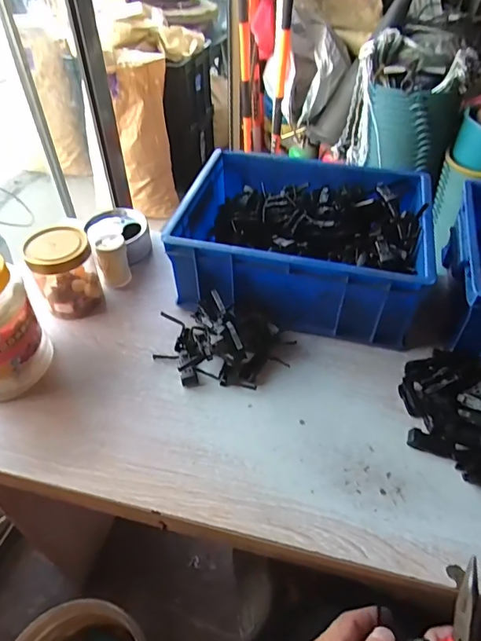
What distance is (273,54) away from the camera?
1700mm

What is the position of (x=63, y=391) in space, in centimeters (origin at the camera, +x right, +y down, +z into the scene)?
(-22.7, 9.1, 56.3)

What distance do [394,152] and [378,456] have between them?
1.297m

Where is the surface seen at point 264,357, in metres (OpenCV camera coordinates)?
(0.031, 0.049, 0.573)

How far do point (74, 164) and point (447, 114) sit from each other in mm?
1792

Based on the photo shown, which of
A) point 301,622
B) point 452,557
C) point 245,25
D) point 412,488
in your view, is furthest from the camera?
point 245,25

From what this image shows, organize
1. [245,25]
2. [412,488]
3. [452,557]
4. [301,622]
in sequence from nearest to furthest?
1. [452,557]
2. [412,488]
3. [301,622]
4. [245,25]

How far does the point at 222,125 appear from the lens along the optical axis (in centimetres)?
229.2

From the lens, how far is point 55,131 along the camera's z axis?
2179 mm

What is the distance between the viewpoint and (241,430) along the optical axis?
1.687 ft

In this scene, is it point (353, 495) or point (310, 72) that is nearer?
point (353, 495)

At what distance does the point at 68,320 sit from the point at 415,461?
0.489m

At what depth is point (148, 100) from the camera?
1.785 meters

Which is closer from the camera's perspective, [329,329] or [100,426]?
[100,426]

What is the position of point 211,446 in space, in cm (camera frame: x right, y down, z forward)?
(-3.3, 14.4, 50.0)

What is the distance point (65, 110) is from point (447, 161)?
173.5 centimetres

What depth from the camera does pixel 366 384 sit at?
56.5cm

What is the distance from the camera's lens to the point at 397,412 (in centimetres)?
53.1

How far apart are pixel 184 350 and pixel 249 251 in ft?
0.515

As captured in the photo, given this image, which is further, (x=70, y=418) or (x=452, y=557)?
(x=70, y=418)

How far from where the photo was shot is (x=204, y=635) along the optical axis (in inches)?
40.40

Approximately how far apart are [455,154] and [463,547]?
1.401 m

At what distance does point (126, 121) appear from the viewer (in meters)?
1.792
